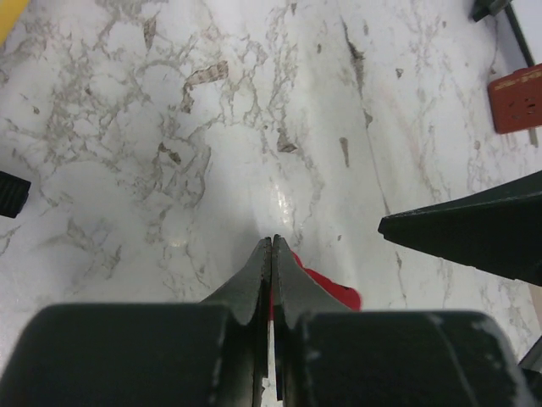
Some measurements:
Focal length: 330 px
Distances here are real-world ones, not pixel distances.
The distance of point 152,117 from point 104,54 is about 0.033 meters.
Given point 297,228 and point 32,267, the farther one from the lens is point 297,228.
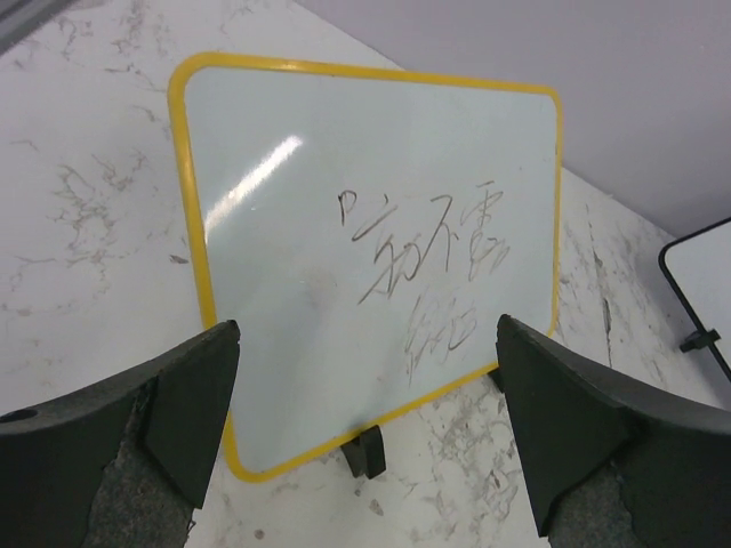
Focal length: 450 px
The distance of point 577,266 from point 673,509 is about 0.496 meters.
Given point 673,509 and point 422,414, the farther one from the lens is point 422,414.
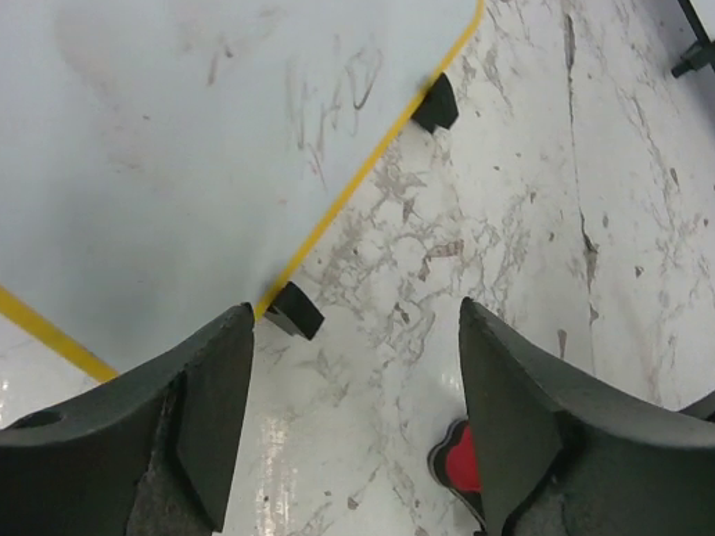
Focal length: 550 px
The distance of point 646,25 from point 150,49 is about 0.440 meters.
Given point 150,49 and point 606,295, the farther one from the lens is point 606,295.
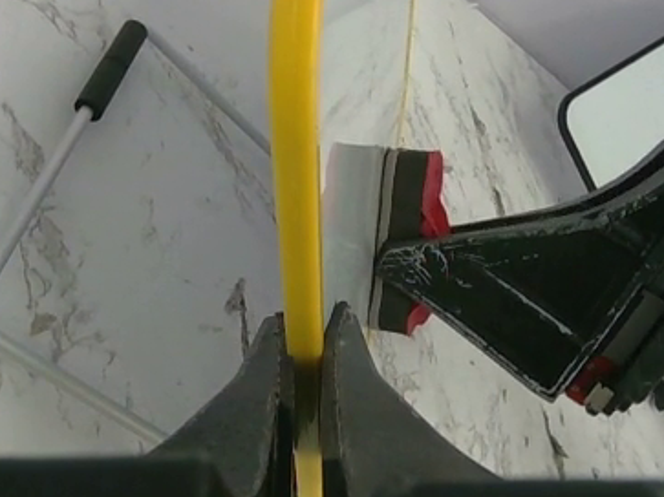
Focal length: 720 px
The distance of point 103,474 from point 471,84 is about 0.555 meters.
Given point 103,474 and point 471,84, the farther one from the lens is point 471,84.
